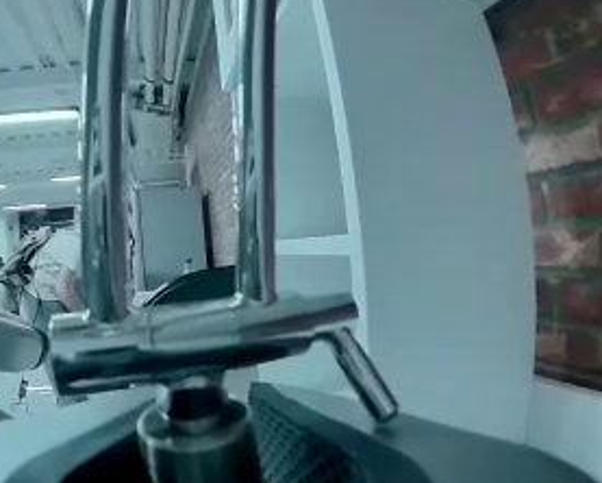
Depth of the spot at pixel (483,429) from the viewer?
Approximately 291 mm.
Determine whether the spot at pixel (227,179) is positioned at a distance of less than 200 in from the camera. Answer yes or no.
yes
